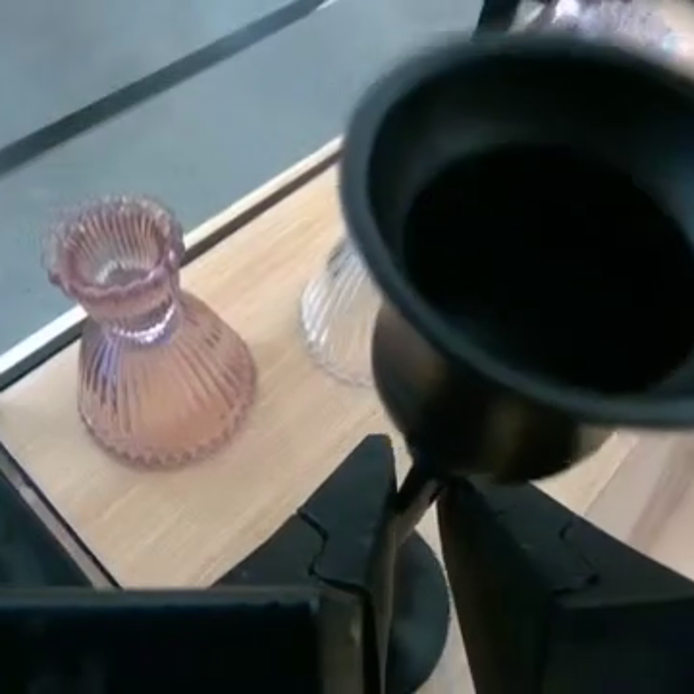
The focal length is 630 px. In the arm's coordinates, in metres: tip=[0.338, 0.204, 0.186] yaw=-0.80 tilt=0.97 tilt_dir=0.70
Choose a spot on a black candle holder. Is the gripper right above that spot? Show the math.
Black candle holder: pixel (587, 253)
Going straight down, the gripper lands at: (418, 462)
Error right in the picture: about 0.015 m
Error up in the picture: about 0.010 m
Picture right, in the arm's axes = (cos(yaw), sin(yaw)) = (cos(-0.80), sin(-0.80)) = (0.697, -0.717)
Picture up, in the arm's axes = (-sin(yaw), cos(yaw)) = (0.717, 0.697)
Move = error right * picture right + error up * picture up = 0.015 * (0.697, -0.717) + 0.010 * (0.717, 0.697) = (0.018, -0.004) m
Target = tip + move = (0.338, 0.204) + (0.018, -0.004) = (0.356, 0.200) m
Distance to move = sqrt(0.018^2 + (-0.004)^2) = 0.018 m
Lined up (within 0.02 m)? 0.018 < 0.02, so yes
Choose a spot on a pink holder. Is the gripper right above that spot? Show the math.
Pink holder: pixel (139, 328)
Going straight down, the gripper lands at: (418, 462)
Error right in the picture: about -0.076 m
Error up in the picture: about 0.080 m
Picture right, in the arm's axes = (cos(yaw), sin(yaw)) = (cos(-0.80), sin(-0.80)) = (0.697, -0.717)
Picture up, in the arm's axes = (-sin(yaw), cos(yaw)) = (0.717, 0.697)
Move = error right * picture right + error up * picture up = -0.076 * (0.697, -0.717) + 0.080 * (0.717, 0.697) = (0.004, 0.110) m
Target = tip + move = (0.338, 0.204) + (0.004, 0.110) = (0.342, 0.314) m
Distance to move = sqrt(0.004^2 + 0.110^2) = 0.110 m
Lined up (within 0.02 m)? 0.110 >= 0.02, so no
